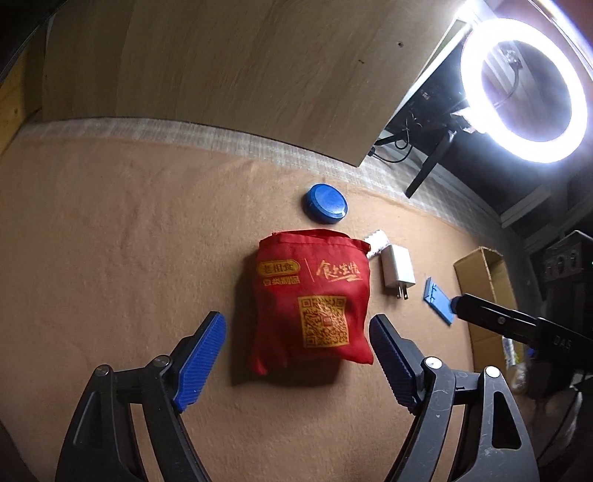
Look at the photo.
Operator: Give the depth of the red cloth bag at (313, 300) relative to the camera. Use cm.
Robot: Somewhere near 14.9 cm.
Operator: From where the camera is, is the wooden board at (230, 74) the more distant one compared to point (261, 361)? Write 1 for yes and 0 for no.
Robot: 1
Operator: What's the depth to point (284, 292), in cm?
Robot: Approximately 15.3 cm.
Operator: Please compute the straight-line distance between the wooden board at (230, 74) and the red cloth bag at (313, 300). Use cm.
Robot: The distance is about 26.5 cm.
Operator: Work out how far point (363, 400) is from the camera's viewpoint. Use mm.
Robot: Depth: 175 mm.
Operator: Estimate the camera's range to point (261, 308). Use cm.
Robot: Estimated at 15.4 cm.
